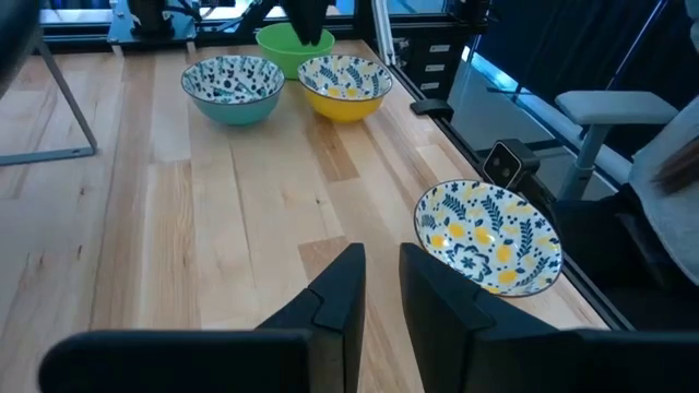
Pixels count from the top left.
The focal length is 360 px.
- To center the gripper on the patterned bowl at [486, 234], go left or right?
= right
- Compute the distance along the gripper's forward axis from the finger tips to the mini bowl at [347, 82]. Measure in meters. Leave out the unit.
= 0.431
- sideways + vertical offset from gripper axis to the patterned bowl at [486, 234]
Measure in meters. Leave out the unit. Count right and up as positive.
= [0.117, -0.089]
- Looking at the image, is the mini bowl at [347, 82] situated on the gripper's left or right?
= left
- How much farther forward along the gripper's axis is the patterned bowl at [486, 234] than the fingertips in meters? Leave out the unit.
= 0.209
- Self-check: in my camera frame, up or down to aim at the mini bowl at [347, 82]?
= up
